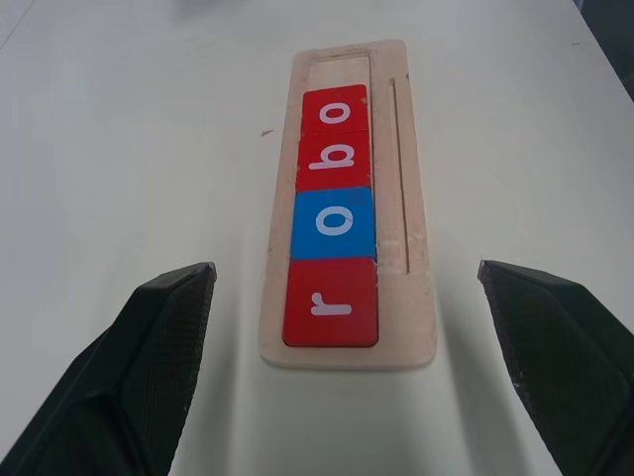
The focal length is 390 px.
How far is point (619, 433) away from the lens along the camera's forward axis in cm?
6.1

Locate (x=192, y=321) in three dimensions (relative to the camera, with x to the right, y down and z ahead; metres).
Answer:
(-0.028, 0.018, 0.089)

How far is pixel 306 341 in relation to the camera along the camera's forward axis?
122mm

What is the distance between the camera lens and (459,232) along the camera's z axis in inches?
5.59

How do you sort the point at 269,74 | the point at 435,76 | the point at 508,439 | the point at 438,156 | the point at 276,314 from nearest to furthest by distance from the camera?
the point at 508,439 → the point at 276,314 → the point at 438,156 → the point at 435,76 → the point at 269,74

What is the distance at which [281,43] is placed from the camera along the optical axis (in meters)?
0.226

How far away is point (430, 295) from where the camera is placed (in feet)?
0.410

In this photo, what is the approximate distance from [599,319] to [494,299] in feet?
0.096

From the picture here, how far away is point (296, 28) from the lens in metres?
0.232

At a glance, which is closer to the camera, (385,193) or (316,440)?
(316,440)

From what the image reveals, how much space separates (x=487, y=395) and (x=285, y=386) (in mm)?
61

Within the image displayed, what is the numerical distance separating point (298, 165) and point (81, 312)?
0.105m

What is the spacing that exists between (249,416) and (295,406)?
1.5cm

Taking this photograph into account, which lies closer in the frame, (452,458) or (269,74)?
(452,458)

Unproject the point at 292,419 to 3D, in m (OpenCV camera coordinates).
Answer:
(-0.008, 0.055, 0.119)

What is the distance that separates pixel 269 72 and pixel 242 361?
0.156 meters

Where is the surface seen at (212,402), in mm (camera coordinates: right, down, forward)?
(-34, 52, 126)

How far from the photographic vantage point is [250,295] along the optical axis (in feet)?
0.471

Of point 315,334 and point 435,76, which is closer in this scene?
point 315,334

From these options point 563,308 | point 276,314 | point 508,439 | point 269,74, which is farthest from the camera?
point 269,74

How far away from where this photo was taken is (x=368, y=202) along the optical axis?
5.60 inches

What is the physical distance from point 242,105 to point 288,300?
0.120 m

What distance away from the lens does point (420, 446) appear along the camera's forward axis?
0.109m
